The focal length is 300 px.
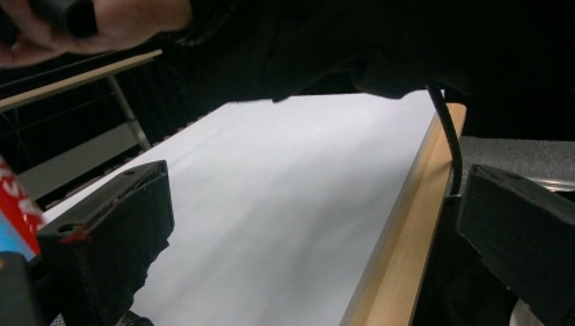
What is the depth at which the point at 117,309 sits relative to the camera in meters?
0.07

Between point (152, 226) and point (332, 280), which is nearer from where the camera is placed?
point (152, 226)

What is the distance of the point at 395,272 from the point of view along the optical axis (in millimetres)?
249

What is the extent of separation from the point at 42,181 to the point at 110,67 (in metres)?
0.97

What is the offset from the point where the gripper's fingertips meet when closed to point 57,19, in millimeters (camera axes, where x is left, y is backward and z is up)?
(133, -43, 84)

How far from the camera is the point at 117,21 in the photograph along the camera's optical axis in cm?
15.9

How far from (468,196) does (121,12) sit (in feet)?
0.60

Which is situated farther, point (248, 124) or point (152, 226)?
point (248, 124)

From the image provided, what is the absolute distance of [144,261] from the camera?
0.255 feet

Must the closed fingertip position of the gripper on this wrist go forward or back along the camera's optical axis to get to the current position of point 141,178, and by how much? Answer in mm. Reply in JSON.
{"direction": "back", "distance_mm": 33}

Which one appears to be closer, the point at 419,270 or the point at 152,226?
the point at 152,226

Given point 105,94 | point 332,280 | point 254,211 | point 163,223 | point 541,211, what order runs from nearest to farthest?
point 541,211 < point 163,223 < point 332,280 < point 254,211 < point 105,94

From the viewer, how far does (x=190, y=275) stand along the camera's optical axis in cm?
28.1

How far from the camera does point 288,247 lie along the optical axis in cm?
28.3

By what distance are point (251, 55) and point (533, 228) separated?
160 mm

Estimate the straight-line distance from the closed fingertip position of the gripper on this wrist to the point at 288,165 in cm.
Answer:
30.7

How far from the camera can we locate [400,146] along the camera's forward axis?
394mm

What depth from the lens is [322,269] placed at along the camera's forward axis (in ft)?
0.83

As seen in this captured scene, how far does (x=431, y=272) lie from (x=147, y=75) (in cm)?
247.1

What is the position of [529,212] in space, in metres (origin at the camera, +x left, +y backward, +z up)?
(-0.055, -0.067, -0.011)

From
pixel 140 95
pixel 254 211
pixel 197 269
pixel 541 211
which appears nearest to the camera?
pixel 541 211

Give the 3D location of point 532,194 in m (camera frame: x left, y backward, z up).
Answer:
(-0.058, -0.070, -0.008)

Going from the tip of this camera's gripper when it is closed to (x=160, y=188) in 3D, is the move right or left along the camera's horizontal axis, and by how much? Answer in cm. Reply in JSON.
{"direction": "left", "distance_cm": 4.7}

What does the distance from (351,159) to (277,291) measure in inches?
8.22

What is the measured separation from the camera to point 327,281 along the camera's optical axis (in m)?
0.24

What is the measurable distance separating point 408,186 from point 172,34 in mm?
280

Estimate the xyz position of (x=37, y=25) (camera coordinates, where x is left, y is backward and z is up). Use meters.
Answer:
(0.140, -0.163, 0.077)
